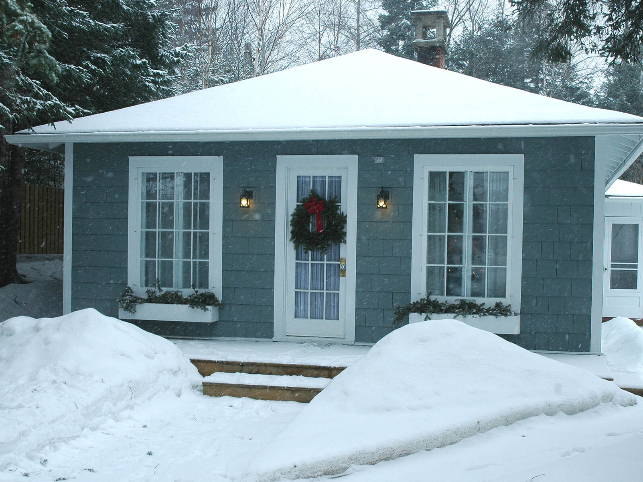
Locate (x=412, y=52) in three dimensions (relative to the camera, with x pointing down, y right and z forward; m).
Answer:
(-6.08, 2.94, 18.42)

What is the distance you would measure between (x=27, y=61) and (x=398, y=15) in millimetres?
17000

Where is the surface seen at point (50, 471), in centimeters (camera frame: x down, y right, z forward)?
(141, -166, 347)

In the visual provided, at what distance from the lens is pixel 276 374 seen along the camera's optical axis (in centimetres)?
546

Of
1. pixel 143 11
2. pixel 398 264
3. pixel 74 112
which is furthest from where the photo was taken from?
pixel 143 11

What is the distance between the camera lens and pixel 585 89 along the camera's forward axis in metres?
20.0

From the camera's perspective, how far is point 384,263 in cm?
629

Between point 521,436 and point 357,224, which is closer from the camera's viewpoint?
point 521,436

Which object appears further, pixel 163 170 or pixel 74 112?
pixel 74 112

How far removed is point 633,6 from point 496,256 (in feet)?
9.32

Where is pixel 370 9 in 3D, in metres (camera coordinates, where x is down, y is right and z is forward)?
(-7.98, 1.67, 19.63)

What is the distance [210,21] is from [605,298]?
41.4 feet

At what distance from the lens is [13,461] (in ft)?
11.4

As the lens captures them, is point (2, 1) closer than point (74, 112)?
Yes

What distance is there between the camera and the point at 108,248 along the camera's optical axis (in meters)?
6.80

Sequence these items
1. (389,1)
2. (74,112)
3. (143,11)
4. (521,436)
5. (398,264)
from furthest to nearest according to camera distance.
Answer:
(389,1) → (143,11) → (74,112) → (398,264) → (521,436)

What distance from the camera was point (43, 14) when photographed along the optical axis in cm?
819

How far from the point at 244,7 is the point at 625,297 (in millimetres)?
13475

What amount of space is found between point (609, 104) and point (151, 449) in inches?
806

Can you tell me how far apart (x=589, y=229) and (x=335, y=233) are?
8.69 ft

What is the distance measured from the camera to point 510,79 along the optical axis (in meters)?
20.1

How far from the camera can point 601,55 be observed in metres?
6.63

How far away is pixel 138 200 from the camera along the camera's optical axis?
22.1ft
